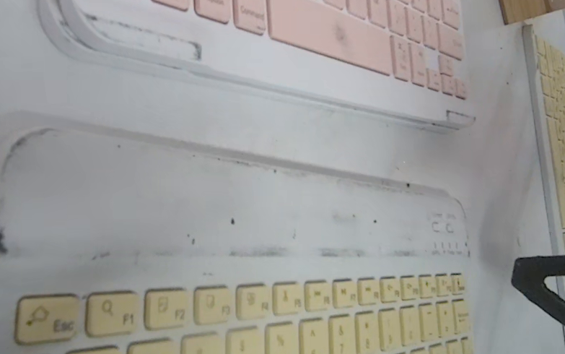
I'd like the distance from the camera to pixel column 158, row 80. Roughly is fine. 5 inches.
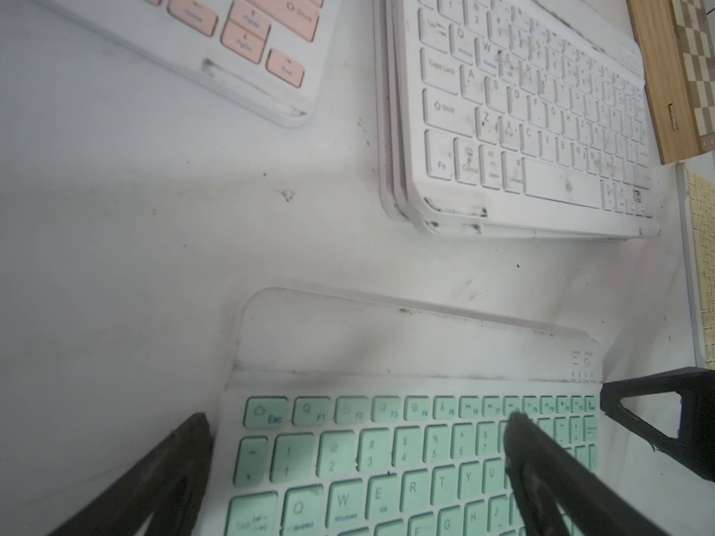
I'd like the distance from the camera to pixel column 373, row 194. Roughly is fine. 5 inches.
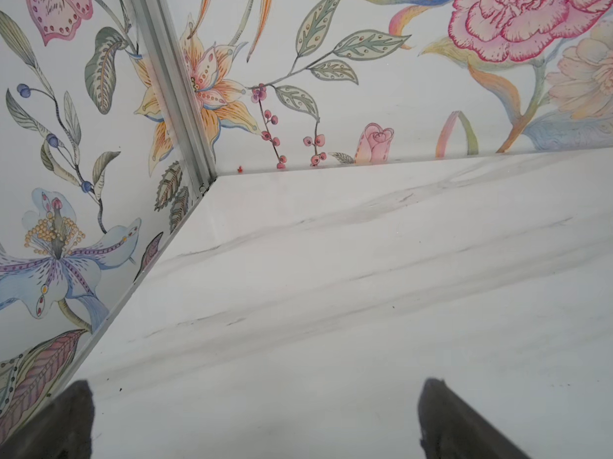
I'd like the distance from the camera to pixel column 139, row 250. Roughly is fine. 17 inches.
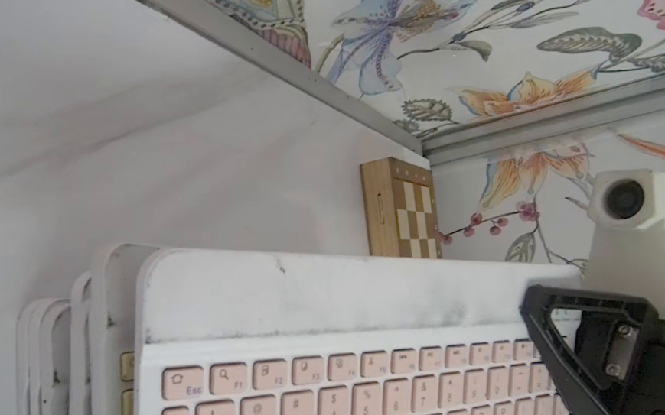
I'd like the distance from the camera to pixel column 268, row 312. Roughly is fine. 7 inches.
